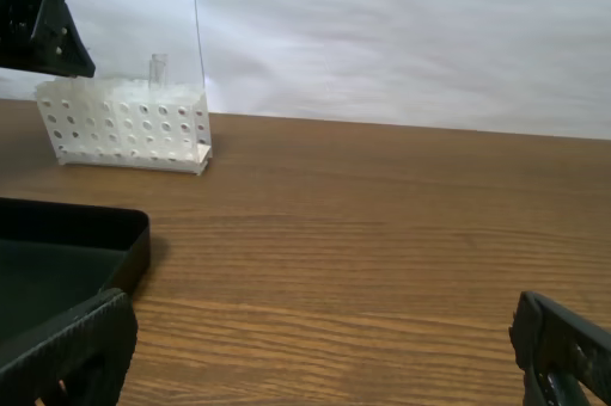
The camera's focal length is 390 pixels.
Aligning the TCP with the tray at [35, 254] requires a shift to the left.
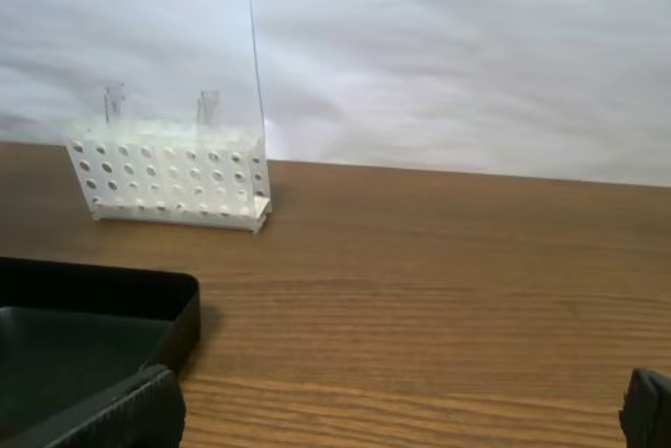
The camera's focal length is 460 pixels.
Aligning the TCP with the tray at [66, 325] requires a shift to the left.
